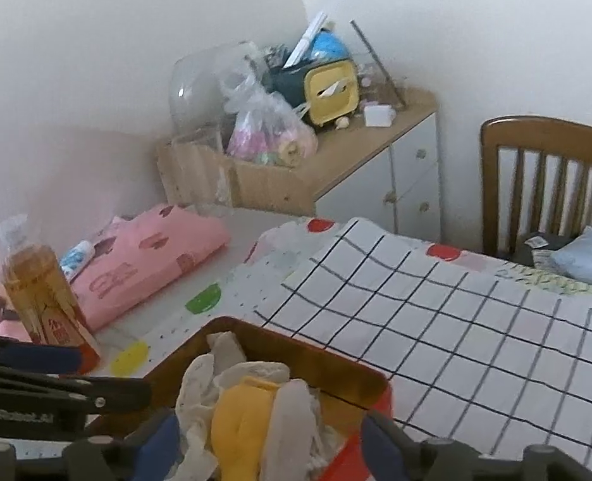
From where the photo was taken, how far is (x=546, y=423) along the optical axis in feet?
1.081

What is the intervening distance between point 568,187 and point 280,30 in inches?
31.50

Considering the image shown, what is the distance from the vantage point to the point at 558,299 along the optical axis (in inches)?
18.04

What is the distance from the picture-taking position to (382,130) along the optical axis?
3.194 feet

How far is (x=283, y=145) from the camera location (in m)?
0.834

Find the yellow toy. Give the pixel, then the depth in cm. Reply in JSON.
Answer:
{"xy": [241, 442], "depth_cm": 29.4}

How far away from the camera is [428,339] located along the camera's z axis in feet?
1.448

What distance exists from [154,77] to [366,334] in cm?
67.2

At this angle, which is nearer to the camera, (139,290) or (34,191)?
(139,290)

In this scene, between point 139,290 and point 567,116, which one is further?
point 567,116

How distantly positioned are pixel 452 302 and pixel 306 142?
1.579ft

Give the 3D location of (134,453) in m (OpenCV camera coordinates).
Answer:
(-0.033, 0.043, 0.086)

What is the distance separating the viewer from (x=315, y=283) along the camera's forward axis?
537mm

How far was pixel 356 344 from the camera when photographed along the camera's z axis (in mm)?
453

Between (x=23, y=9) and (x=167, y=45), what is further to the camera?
(x=167, y=45)

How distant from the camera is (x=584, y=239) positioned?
2.882ft

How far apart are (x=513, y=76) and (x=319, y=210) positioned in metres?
0.645

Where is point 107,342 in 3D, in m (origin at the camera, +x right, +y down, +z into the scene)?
(-0.225, 0.117, 0.522)
